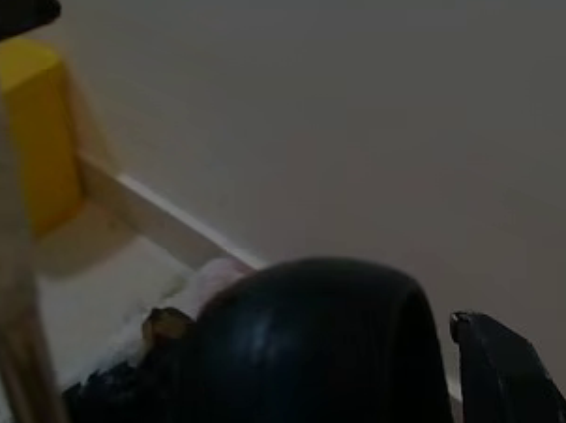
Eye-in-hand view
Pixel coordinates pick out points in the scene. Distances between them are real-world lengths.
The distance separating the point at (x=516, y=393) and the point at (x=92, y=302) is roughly 0.902 m.
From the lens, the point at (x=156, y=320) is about 0.765 m away.
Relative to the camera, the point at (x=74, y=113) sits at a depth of 1.024 m.
